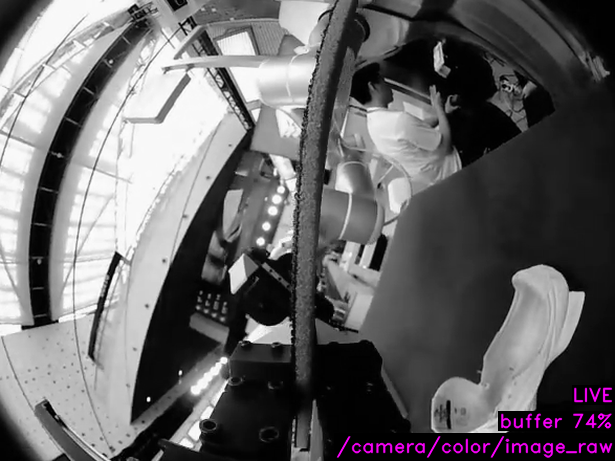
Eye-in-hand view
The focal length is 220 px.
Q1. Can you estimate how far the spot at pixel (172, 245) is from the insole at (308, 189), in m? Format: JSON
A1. {"result_m": 5.74}

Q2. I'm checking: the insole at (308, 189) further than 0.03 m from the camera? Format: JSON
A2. {"result": true}

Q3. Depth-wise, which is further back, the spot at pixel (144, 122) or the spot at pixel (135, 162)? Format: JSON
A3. {"result": "spot at pixel (135, 162)"}

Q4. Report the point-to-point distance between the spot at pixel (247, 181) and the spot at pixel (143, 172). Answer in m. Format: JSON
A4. {"result_m": 3.02}

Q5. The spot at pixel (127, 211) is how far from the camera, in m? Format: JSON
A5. {"result_m": 3.86}

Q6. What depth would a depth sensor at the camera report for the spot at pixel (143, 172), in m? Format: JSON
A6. {"result_m": 3.91}

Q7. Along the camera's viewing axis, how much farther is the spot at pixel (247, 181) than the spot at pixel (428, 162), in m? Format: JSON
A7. {"result_m": 5.32}

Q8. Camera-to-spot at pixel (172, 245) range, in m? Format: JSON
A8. {"result_m": 4.75}

